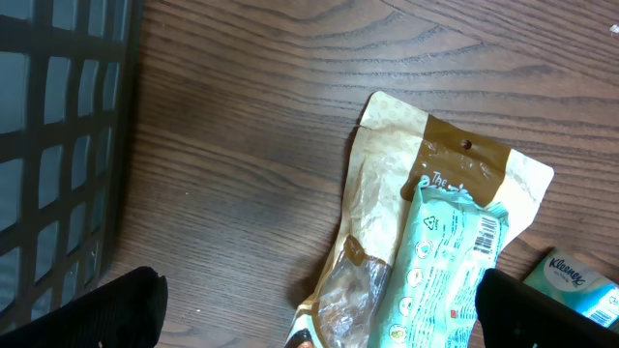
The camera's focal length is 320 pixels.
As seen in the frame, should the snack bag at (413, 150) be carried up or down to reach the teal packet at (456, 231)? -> Down.
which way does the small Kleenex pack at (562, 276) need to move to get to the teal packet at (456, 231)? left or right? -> Left.
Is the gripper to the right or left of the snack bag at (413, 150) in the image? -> Left.
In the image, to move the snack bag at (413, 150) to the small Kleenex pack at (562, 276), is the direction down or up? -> Down.
